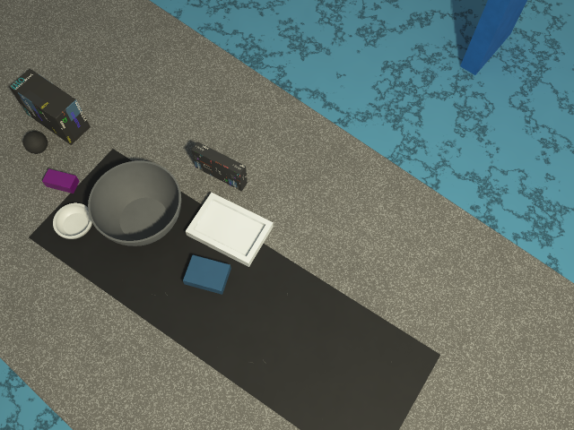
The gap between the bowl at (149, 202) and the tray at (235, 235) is 0.023 meters.
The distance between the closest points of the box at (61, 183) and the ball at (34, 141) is 0.042 meters.
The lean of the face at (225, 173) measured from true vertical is 0°.
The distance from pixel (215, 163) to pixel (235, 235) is 0.122 meters.
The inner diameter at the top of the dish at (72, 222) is 0.056 meters.
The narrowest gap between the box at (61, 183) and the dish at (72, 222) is 0.027 meters.
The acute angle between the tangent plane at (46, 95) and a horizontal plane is 0°.
